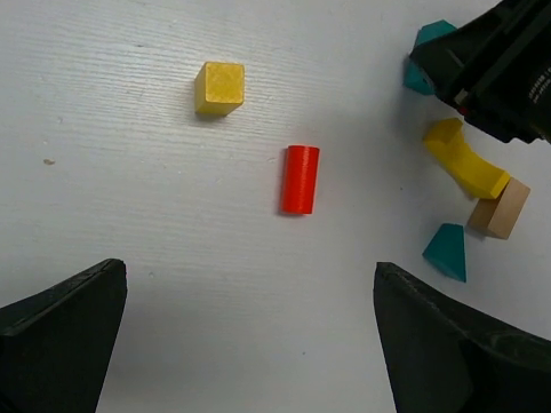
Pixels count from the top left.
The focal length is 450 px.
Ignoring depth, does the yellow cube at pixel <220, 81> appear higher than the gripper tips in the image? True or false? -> True
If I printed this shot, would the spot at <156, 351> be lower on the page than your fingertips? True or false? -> True
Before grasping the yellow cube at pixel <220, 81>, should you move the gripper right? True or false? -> False
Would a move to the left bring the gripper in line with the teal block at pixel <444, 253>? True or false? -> False
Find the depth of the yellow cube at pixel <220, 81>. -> 0.280 meters
